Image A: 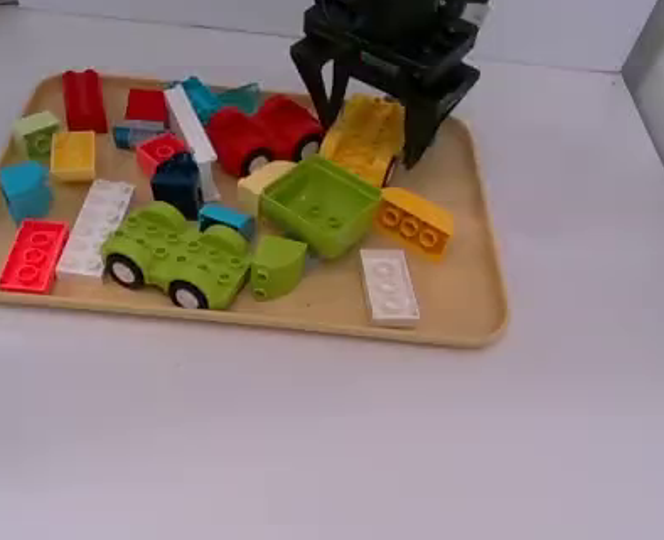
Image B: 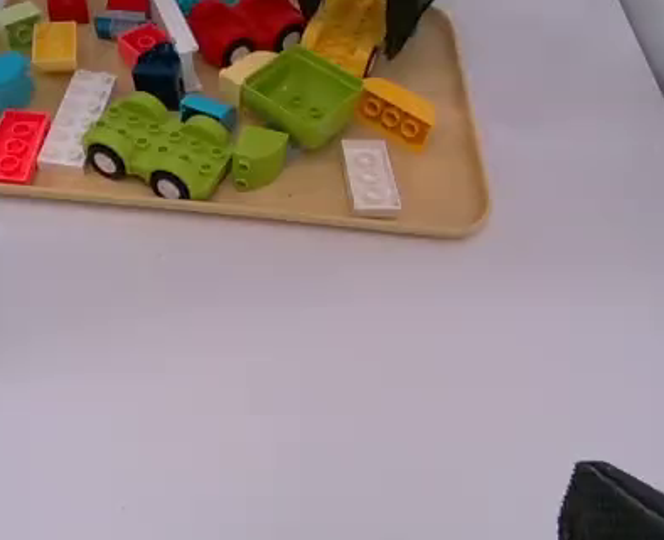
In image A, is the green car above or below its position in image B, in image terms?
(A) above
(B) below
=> B
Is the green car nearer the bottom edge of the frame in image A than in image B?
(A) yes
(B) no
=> A
